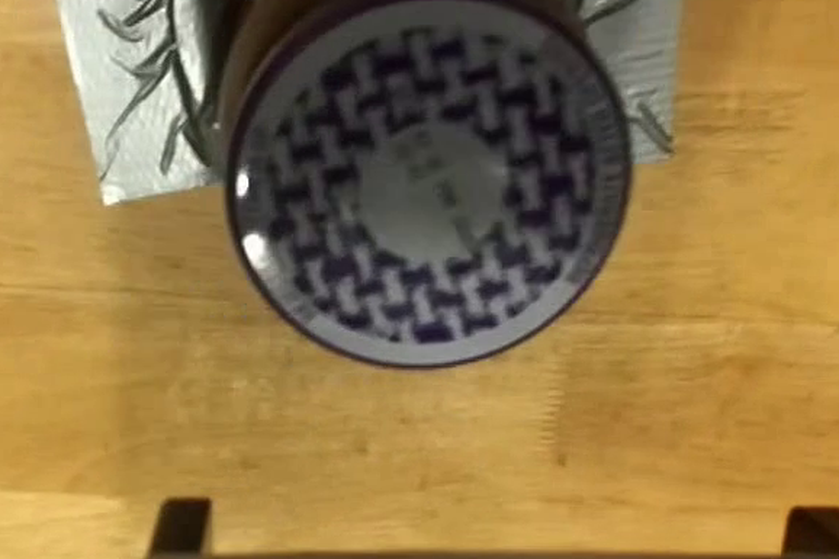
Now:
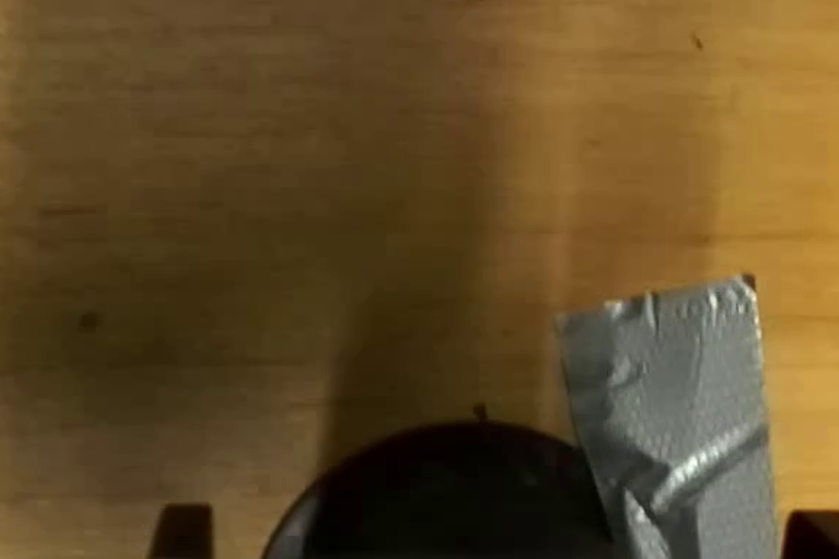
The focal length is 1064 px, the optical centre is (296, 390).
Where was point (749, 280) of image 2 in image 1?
out of view
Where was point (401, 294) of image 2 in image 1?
out of view
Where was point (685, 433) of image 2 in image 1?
out of view
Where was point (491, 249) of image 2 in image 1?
out of view
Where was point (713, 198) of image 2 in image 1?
out of view
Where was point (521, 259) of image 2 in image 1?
out of view
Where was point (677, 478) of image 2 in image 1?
out of view
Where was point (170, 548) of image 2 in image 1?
on the gripper
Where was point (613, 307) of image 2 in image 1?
out of view
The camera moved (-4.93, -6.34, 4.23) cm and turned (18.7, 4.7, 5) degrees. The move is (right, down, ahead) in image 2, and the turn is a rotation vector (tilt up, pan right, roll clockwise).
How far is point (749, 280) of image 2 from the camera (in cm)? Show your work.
Match in image 1: out of view, so can't triangulate
Depth by eye ≈ 24.9 cm
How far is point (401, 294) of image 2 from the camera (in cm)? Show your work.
Match in image 1: out of view, so can't triangulate
Depth by eye ≈ 24.1 cm
